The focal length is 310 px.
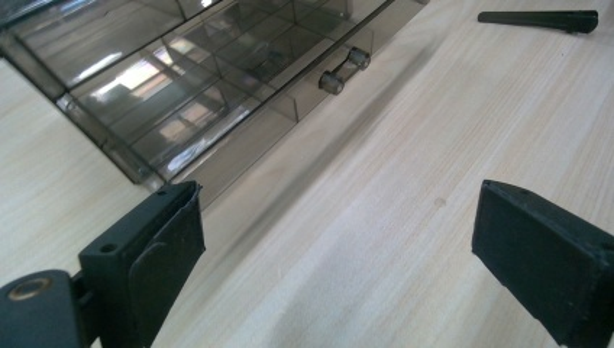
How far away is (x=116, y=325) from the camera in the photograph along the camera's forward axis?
62mm

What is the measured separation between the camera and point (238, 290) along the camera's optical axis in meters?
0.152

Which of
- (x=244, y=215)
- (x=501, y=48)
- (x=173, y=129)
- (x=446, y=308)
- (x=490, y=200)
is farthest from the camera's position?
(x=501, y=48)

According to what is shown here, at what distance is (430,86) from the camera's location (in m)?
0.220

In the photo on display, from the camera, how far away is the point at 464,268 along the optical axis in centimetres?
14.4

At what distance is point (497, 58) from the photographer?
228 millimetres

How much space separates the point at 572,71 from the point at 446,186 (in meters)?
0.134

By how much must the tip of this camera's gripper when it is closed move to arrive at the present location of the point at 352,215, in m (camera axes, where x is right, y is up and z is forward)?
(0.014, -0.016, 0.056)

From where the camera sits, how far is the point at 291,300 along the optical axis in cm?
14.6

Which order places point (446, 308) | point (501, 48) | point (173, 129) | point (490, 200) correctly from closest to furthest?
point (490, 200) < point (446, 308) < point (173, 129) < point (501, 48)

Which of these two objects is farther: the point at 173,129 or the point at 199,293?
the point at 173,129

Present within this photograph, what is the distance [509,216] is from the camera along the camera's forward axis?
0.258ft

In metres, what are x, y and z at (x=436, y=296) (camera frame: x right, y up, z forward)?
(0.058, -0.055, 0.139)

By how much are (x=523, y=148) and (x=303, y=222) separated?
13.3 centimetres

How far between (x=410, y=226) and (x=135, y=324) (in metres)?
0.131

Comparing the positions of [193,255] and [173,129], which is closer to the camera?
[193,255]

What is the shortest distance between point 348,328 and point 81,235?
0.161 meters

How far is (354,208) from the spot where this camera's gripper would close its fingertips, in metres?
0.061

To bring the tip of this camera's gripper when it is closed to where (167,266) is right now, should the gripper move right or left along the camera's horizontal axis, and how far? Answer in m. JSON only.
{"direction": "left", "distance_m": 0.044}

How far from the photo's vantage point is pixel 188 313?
14.9cm

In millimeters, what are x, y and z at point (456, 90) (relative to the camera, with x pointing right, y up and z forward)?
(104, 57, 214)

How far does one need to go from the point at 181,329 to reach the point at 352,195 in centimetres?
10.8

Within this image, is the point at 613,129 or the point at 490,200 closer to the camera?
the point at 490,200

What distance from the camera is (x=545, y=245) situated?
0.068m

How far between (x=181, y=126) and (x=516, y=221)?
0.626 ft

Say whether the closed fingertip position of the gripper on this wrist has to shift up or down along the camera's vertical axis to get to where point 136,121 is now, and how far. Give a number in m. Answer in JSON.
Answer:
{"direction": "up", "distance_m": 0.037}

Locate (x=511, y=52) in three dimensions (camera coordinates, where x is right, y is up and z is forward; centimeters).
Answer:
(15.2, 8.9, 23.0)
